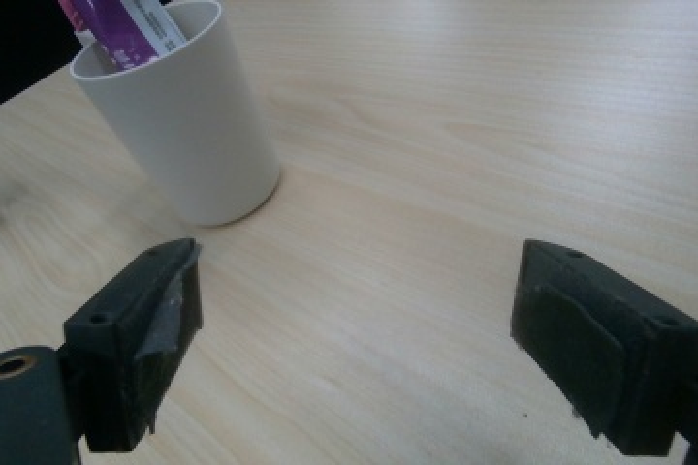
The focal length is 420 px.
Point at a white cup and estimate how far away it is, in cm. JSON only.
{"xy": [173, 103], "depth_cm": 18.2}
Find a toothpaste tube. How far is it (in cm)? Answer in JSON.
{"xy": [134, 28], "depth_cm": 20.5}
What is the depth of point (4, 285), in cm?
26.3
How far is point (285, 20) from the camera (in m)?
0.44
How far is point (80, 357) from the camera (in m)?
0.06
